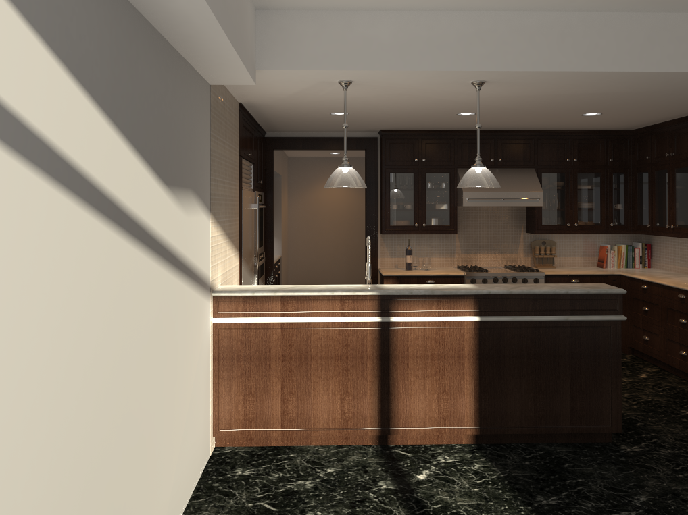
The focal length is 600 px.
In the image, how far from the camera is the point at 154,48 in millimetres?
2646

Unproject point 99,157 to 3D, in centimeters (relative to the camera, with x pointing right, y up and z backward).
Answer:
(-85, 35, -205)

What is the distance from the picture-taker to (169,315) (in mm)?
3026

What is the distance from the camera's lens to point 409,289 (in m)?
4.15

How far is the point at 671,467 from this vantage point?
3.95 m

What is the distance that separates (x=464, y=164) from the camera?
708 centimetres

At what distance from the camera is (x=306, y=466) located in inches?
156

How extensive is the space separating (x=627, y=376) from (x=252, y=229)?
4.00 m

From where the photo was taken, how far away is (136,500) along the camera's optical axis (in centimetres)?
257

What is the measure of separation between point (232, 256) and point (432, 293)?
5.66 ft

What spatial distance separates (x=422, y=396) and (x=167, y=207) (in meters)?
2.25

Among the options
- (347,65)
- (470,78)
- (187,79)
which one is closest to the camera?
(187,79)

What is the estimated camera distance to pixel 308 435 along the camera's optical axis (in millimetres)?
4215

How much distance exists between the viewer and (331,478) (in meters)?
3.81

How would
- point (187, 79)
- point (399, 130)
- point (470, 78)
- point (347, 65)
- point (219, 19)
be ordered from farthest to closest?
point (399, 130), point (470, 78), point (347, 65), point (187, 79), point (219, 19)

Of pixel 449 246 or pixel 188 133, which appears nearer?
pixel 188 133

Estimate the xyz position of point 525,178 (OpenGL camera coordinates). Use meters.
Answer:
(2.14, 0.93, -6.98)

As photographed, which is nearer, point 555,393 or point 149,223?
point 149,223

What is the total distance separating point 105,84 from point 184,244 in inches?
52.6

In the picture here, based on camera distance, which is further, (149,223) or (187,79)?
(187,79)

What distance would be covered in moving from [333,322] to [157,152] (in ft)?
6.12

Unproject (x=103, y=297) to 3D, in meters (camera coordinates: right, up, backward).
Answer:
(-0.85, -0.14, -2.13)

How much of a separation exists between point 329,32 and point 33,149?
2.73 m
